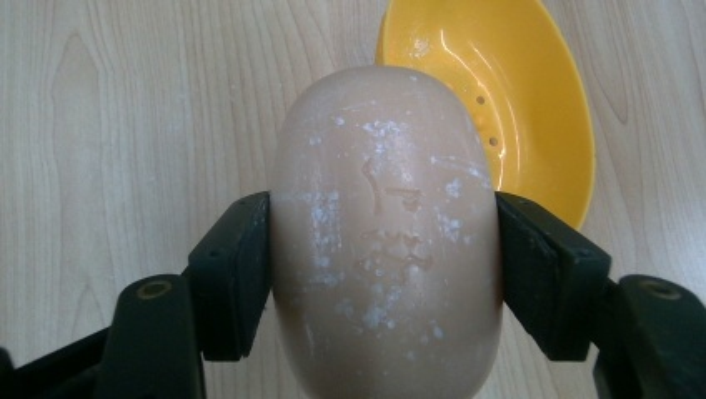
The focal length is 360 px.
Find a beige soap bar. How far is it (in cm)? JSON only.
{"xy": [385, 250], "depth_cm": 6.8}
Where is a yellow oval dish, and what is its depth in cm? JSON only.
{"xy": [487, 45], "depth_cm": 16.1}
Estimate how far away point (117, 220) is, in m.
0.173
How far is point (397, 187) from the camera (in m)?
0.070
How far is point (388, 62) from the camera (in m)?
0.145
